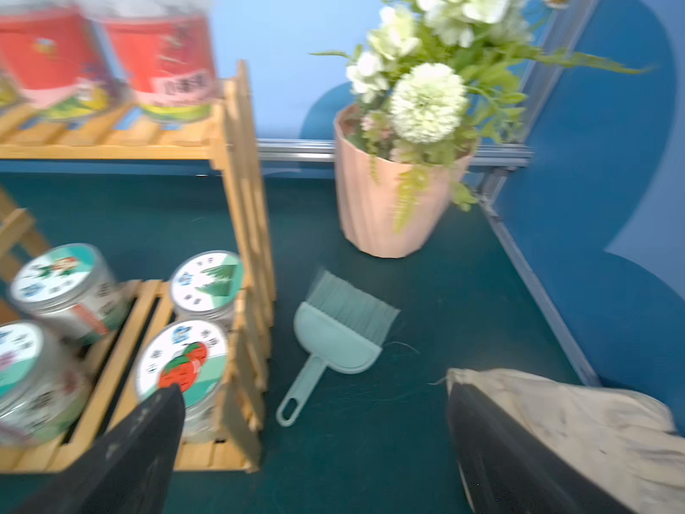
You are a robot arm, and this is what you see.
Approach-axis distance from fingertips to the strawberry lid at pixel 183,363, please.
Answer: 122 mm
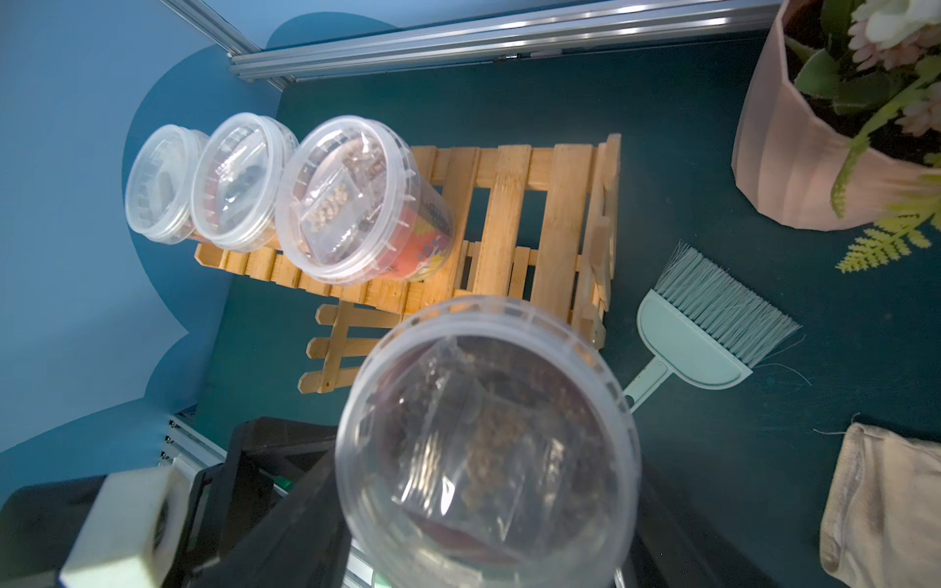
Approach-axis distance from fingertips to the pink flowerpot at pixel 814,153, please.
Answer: 183 mm
